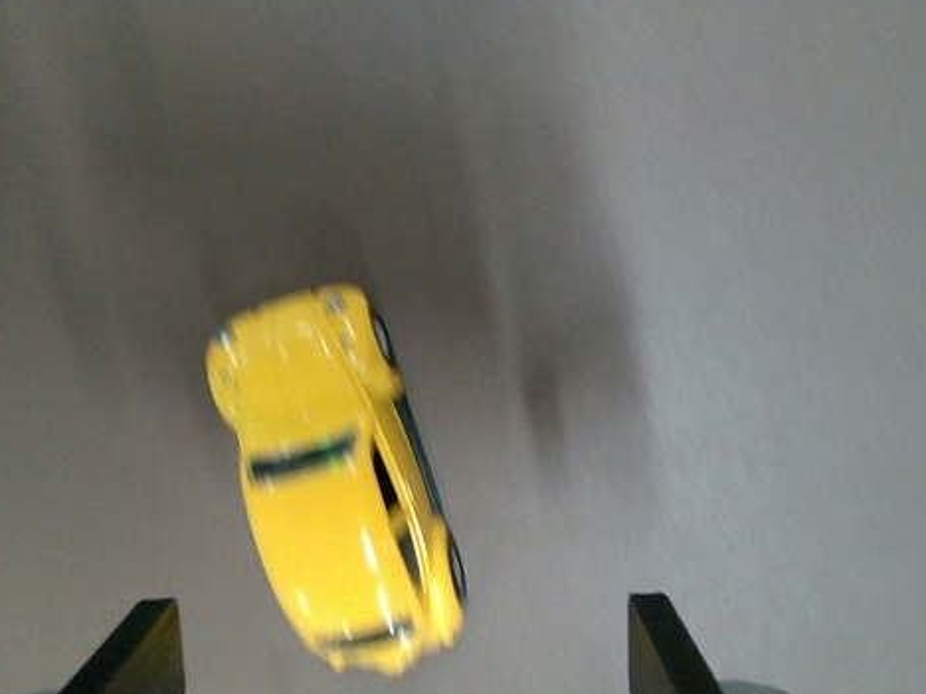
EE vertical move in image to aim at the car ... Up.
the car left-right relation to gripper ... Left.
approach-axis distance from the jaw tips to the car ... 1.4 cm.
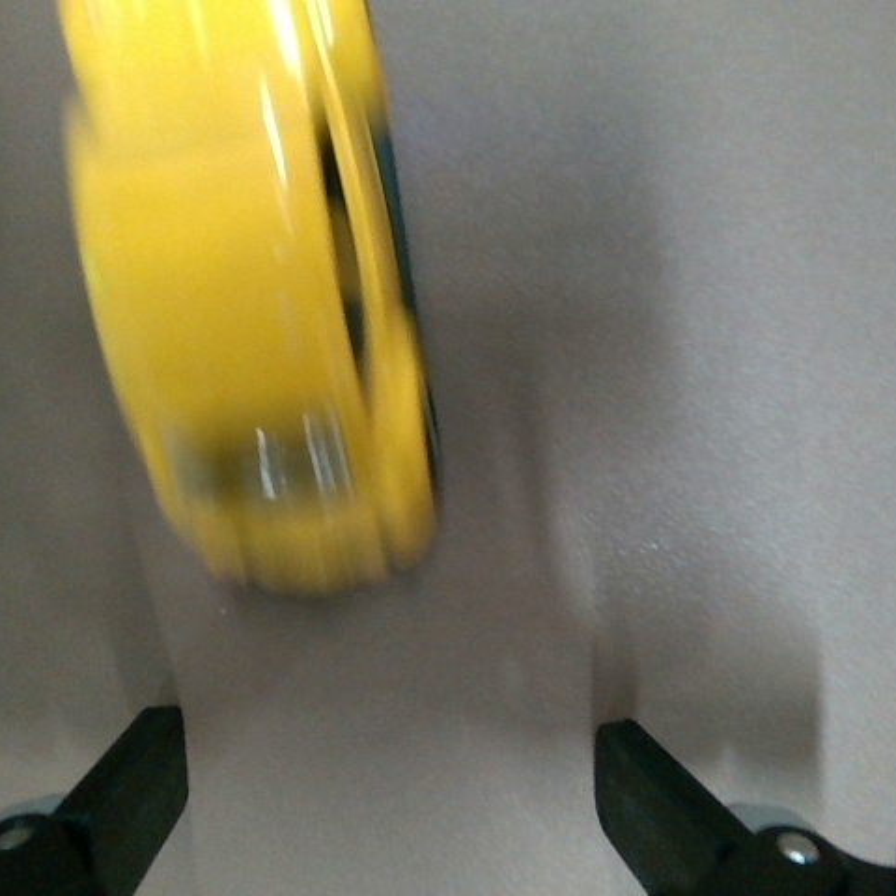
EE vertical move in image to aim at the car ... Up.
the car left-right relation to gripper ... Left.
